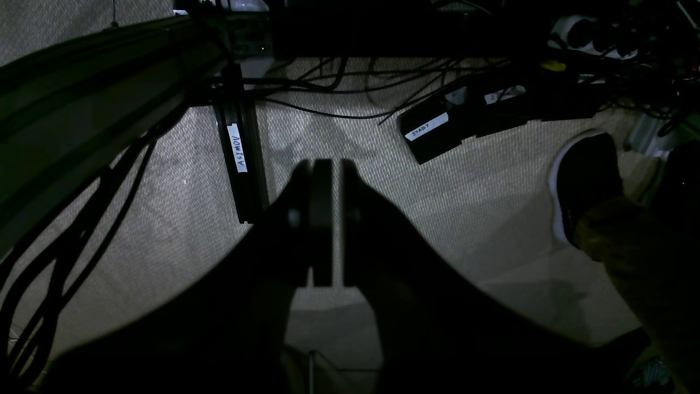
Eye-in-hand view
* **distance camera to the dark shoe seen at (585, 181) (cm):** 40
* **the spot at pixel (584, 226) distance from lens (cm):** 40
* **lens-to-spot at pixel (605, 243) distance (cm):** 38
* **direct distance the spot at pixel (605, 243)–the dark shoe seen at (585, 181) (cm):** 8
